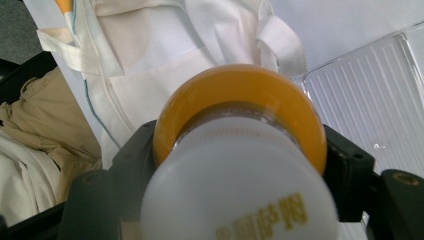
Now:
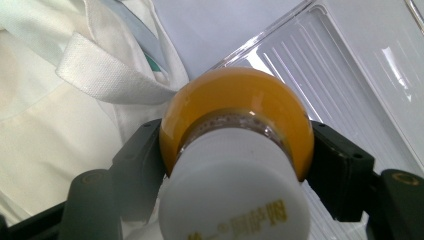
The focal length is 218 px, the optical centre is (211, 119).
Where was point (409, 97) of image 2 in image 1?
out of view
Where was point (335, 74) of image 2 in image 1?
[403, 88]
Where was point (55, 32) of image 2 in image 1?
[225, 14]
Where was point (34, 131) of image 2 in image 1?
[151, 88]
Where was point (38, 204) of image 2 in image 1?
hidden
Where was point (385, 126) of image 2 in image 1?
out of view
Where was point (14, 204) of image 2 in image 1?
hidden
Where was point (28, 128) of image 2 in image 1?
[147, 84]
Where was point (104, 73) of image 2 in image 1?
[290, 44]
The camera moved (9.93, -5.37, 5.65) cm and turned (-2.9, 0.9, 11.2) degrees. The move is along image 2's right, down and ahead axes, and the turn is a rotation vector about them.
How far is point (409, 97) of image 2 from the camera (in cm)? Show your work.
Match in image 1: out of view, so can't triangulate
Depth by eye ~ 21.3 cm
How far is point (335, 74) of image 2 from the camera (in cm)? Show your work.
Match in image 1: (403, 88)
Lens distortion: small
Corrected for the turn = (403, 88) rotated by (2.9, -0.9, -11.2) degrees = (389, 41)
Shift in x = 389 - 335 = 54 px
Pixels from centre = 389 - 211 = 178 px
Depth = (focal length * move right - pixels from centre * move ahead) / shift = (218 * 9.93 - 178 * 5.65) / 54 = (2164.74 - 1005.7) / 54 = 1159.04 / 54 = 21.5 cm
